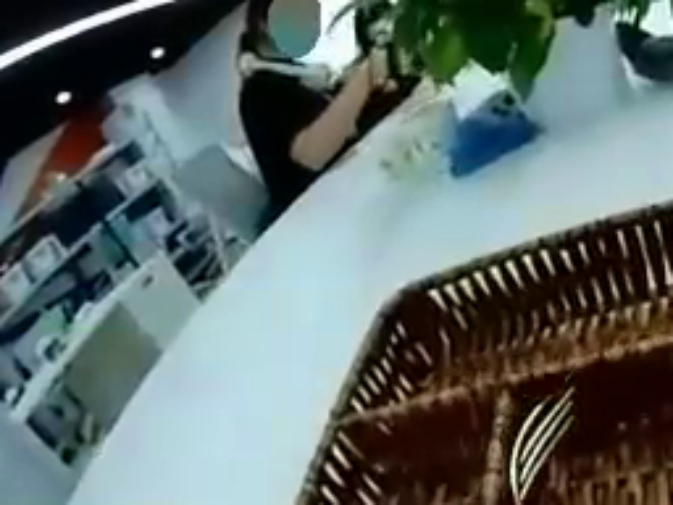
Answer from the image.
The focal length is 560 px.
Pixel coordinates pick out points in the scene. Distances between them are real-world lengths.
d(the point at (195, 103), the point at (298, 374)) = 5.444 meters
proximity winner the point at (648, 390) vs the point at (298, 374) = the point at (648, 390)
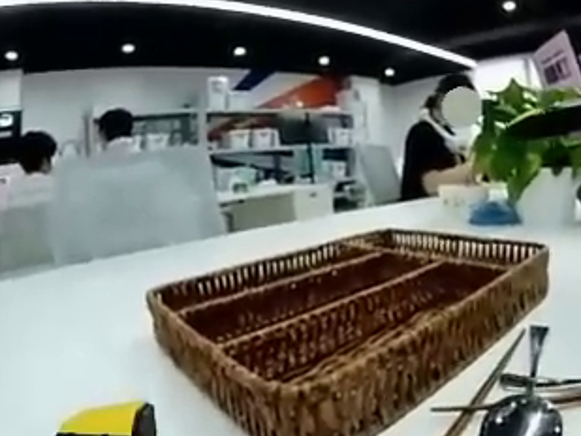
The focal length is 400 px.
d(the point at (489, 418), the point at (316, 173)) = 3.910 meters
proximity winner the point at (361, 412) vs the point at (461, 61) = the point at (361, 412)
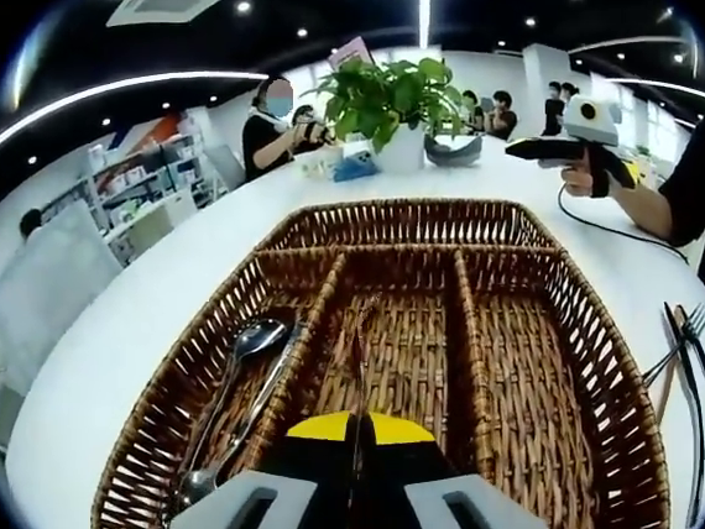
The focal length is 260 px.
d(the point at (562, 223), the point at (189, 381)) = 0.456 meters
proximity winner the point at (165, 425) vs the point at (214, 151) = the point at (165, 425)
